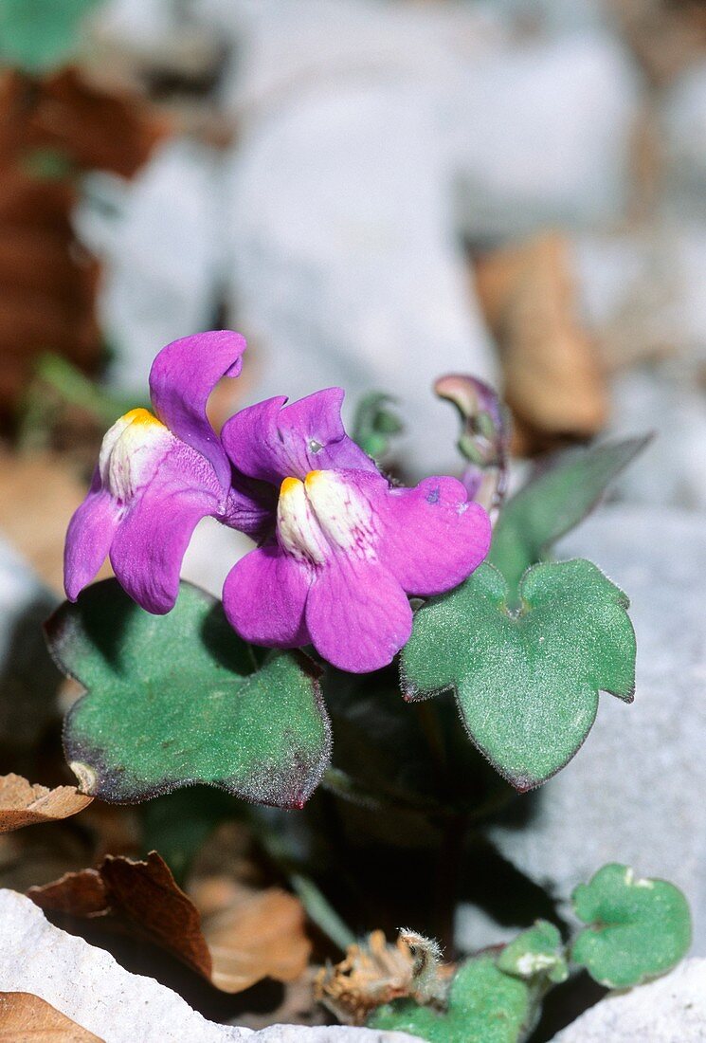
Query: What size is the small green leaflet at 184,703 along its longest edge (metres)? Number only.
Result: 0.023
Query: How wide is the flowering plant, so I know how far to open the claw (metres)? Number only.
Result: 0.045
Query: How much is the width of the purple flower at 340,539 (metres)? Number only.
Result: 0.020
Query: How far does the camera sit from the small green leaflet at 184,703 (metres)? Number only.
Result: 0.132
